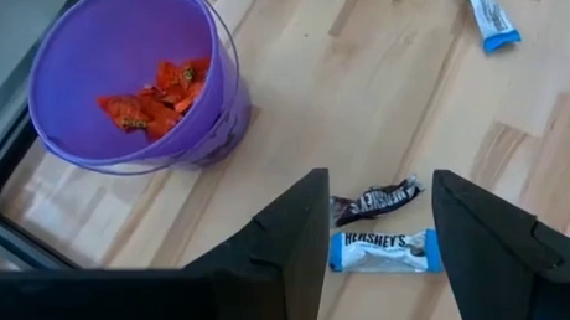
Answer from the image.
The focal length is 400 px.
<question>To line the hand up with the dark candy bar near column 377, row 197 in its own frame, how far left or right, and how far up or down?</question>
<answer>right: 0.02 meters / down: 0.12 meters</answer>
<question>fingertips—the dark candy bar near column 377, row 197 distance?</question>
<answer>0.23 meters</answer>
